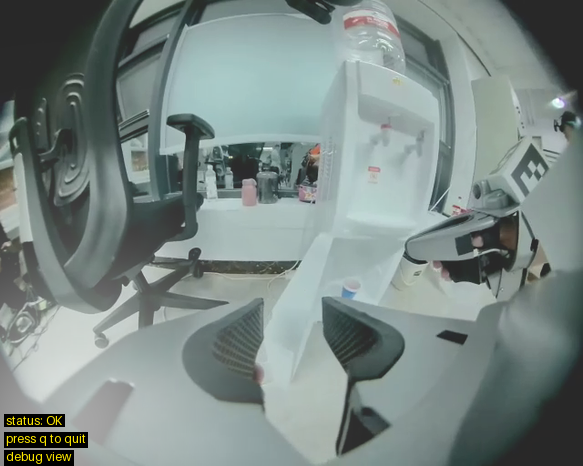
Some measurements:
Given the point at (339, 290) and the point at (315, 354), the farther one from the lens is the point at (339, 290).
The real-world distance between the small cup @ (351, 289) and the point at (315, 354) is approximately 27.4 cm.
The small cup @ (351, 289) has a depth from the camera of 47.2 cm.
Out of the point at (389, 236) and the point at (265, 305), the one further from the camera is the point at (265, 305).
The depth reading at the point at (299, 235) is 68.3 cm.
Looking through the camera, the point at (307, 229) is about 67.3 cm away.
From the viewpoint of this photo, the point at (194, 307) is 40.1 cm away.
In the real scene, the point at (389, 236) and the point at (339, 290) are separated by 33.7 cm, point to point.
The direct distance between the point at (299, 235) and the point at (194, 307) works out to 54.5 cm.
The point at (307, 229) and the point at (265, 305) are 40.4 cm apart.
